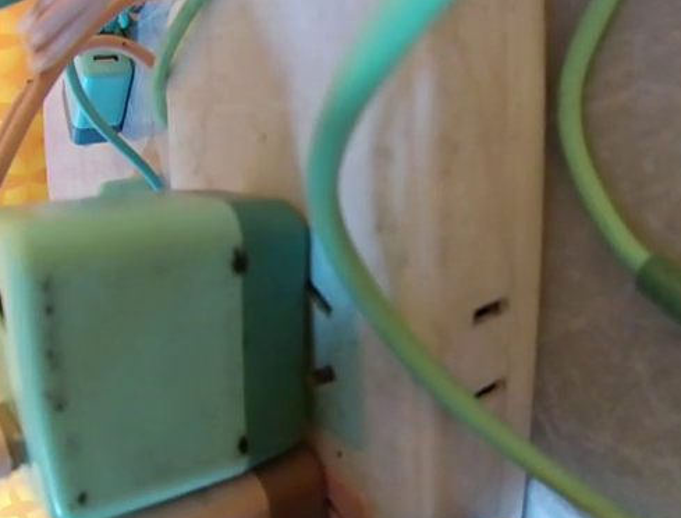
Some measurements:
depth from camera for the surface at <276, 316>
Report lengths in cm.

9cm

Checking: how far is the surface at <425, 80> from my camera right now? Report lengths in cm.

7cm

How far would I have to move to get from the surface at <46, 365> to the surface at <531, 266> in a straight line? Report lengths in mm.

71mm

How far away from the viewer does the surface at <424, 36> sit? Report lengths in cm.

7cm

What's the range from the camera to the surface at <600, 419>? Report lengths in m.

0.09m

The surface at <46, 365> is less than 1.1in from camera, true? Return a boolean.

false

